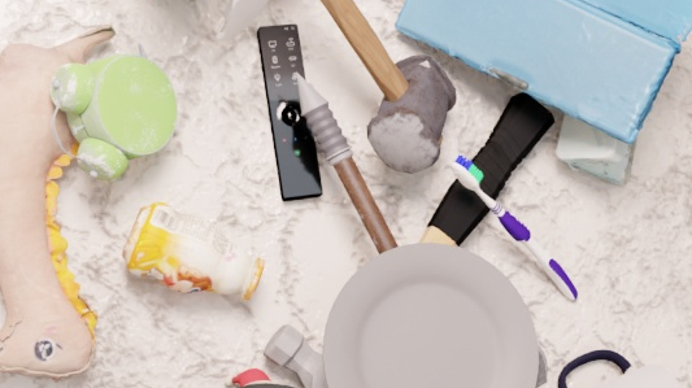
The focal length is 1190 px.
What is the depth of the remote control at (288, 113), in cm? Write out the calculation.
Edges: (276, 25), (302, 199)
Actual span parallel to the image plane ≈ 15.0 cm
Apparent span = √((302 − 276)² + (199 − 25)²) = 176 px
Distance = focal length × actual span ÷ apparent span = 1190 × 15.0 ÷ 176 = 101.4 cm
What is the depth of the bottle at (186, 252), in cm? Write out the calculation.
Edges: (130, 231), (261, 279)
Actual span parallel to the image plane ≈ 11.2 cm
Apparent span = √((261 − 130)² + (279 − 231)²) = 140 px
Distance = focal length × actual span ÷ apparent span = 1190 × 11.2 ÷ 140 = 95.2 cm
